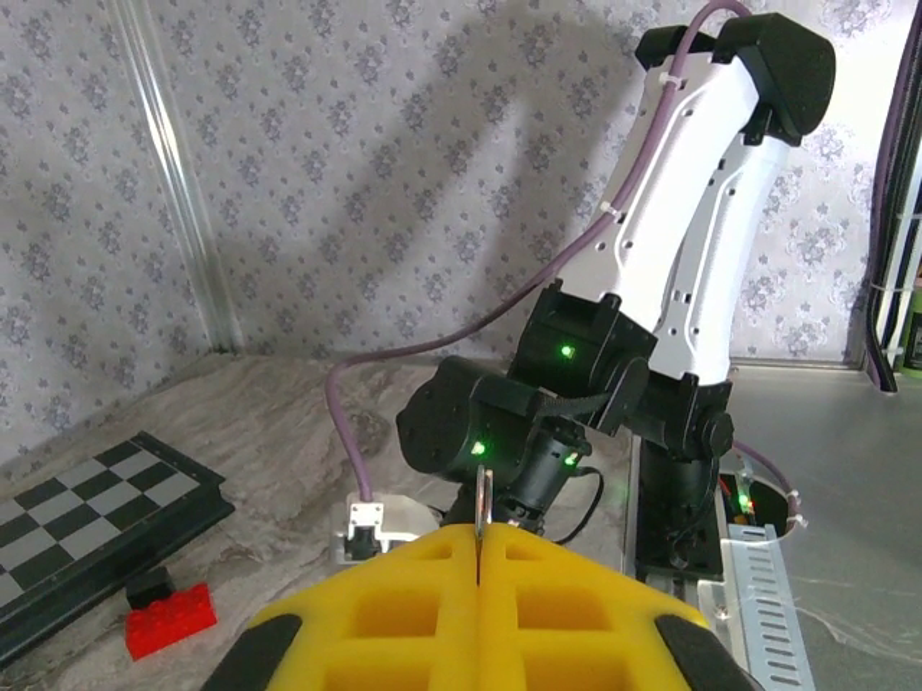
> Before I pick it up, is the red block at (x=170, y=619) wider than 8 centimetres? (yes/no)
No
> Looking at this photo, what's the depth of the chessboard at (x=104, y=521)? Answer in cm. Digits only.
53.4
> camera to the red block at (x=170, y=619) distance pls
Answer in cm. Digits only.
45.2
